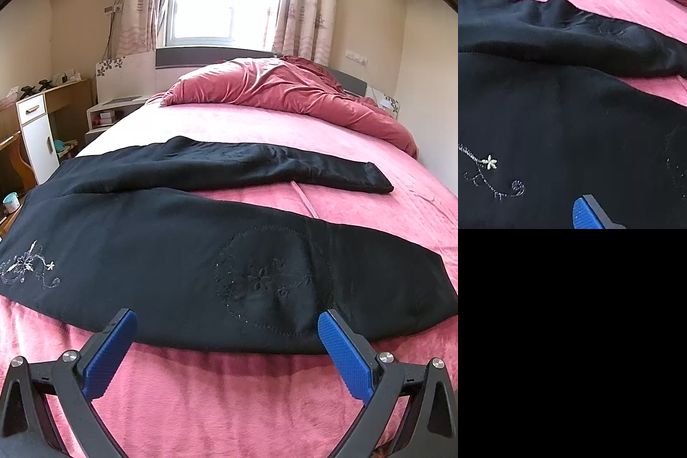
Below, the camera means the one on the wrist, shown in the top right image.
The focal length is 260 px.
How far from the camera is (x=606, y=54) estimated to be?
0.370 meters

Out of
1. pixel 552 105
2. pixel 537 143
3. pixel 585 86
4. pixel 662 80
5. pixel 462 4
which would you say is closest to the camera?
pixel 537 143

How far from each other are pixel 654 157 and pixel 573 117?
0.356ft

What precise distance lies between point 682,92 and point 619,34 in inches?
6.06

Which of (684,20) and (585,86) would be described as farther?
(684,20)

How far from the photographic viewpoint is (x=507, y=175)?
213mm

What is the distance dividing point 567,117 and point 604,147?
2.01 inches

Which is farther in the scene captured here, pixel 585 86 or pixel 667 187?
pixel 585 86

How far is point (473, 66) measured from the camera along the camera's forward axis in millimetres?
270

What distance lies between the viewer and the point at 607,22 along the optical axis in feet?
1.645

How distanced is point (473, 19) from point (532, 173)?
0.810ft

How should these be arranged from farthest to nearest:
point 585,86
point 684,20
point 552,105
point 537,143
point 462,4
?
point 684,20 → point 462,4 → point 585,86 → point 552,105 → point 537,143

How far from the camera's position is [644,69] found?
0.412 metres

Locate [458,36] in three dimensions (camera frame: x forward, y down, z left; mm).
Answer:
(284, -95, 131)

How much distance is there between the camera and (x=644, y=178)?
27.3 centimetres

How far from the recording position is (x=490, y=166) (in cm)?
21.2

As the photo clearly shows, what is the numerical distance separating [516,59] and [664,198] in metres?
0.232

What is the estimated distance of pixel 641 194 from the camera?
0.258 meters

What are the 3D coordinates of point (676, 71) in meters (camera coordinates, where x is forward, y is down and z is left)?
(0.471, -0.079, -0.202)

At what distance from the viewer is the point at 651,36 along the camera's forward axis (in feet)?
1.612

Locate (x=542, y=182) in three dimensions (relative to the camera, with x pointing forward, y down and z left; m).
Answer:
(0.222, 0.058, 0.025)

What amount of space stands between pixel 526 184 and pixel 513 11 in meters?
0.296

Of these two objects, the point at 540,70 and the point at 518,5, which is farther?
the point at 518,5
